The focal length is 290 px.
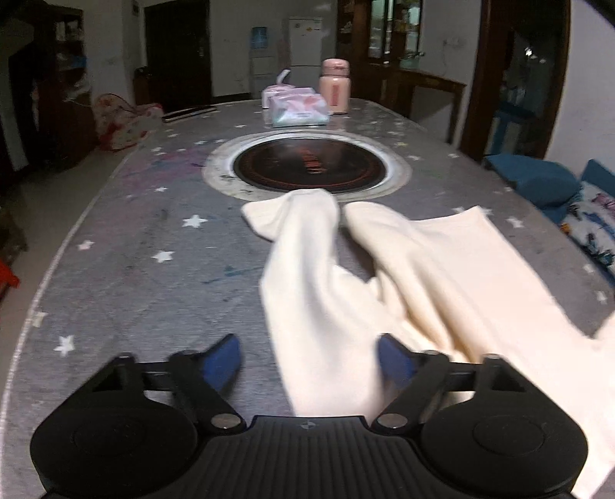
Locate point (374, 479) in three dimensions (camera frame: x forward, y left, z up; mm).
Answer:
(42, -12, -39)

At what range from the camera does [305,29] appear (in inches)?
119.40

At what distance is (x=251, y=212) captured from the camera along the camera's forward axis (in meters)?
0.281

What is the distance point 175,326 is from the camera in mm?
186

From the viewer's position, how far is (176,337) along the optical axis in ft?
0.587

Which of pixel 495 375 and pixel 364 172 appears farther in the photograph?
pixel 364 172

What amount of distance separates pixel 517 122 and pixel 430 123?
3.602 ft

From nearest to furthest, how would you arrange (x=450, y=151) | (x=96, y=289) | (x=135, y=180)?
1. (x=96, y=289)
2. (x=135, y=180)
3. (x=450, y=151)

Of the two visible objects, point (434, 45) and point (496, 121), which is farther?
point (496, 121)

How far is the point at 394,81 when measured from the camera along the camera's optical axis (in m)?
1.687

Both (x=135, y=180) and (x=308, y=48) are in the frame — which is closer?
(x=135, y=180)

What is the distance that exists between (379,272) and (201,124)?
60.4cm

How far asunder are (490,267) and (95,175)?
2.951 m

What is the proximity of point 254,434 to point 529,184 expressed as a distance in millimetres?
1292

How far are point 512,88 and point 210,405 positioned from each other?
13.033ft

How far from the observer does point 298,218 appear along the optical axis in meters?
0.234

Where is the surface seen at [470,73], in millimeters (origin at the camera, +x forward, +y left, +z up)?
(1652, -1323, 1621)

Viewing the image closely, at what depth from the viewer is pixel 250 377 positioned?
16.2cm

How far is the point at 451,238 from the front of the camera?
0.260 meters

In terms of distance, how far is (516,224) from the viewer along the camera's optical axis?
308 mm

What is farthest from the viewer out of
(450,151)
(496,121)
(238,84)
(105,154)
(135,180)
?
(238,84)

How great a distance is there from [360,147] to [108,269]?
437 mm

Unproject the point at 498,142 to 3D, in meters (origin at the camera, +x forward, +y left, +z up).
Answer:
(2.304, -1.994, 1.341)
